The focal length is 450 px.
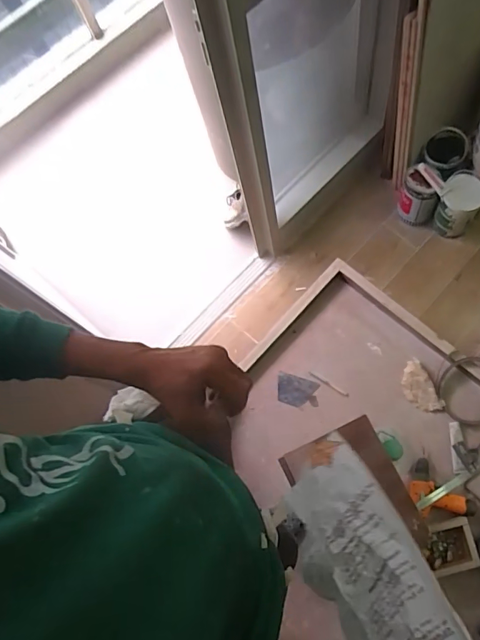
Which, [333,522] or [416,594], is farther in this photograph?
[333,522]

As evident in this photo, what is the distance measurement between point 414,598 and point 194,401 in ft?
0.928

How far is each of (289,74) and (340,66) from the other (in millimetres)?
228

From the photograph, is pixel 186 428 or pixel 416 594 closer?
pixel 416 594

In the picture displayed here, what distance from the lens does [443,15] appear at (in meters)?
1.598

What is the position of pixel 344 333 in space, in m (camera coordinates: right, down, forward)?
(0.385, 0.062, 1.519)

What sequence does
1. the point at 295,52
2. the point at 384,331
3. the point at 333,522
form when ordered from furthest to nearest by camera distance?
1. the point at 295,52
2. the point at 384,331
3. the point at 333,522

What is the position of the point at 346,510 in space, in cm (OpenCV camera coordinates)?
(9.4, 16.7, 35.4)

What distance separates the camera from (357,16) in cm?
176.1

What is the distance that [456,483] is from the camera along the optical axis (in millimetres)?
1217

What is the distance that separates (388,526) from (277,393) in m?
1.190

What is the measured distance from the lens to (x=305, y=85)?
6.276 ft

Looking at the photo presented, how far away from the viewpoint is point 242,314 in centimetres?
206.2

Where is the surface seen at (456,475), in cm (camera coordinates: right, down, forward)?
(68.3, 49.2, 123.2)

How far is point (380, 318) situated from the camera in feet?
4.963

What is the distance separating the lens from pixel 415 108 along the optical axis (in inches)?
74.44

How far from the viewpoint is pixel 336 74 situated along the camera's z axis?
1.923 metres

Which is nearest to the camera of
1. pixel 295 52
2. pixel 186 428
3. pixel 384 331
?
pixel 186 428

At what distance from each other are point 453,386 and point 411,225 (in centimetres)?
91.7

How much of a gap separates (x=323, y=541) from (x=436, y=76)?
2.024 metres

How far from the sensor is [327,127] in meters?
2.065

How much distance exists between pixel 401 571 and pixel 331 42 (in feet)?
6.493
